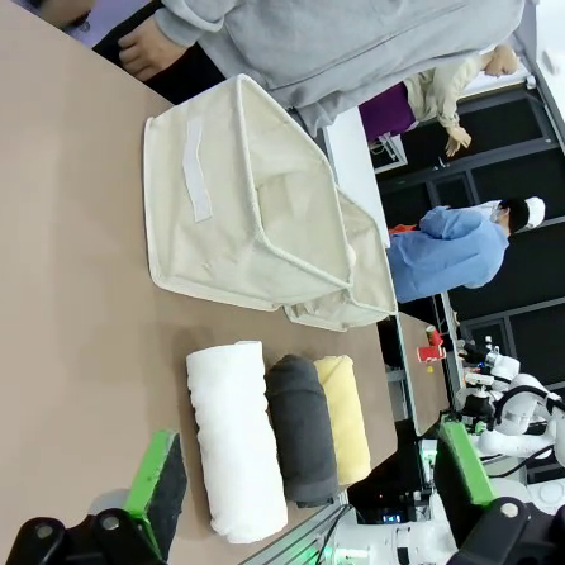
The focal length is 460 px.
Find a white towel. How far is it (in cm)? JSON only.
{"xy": [234, 437], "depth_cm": 44.3}
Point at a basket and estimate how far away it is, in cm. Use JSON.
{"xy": [242, 215], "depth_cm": 42.7}
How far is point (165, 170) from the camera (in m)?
0.476
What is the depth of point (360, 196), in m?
1.493
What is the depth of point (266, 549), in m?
0.551
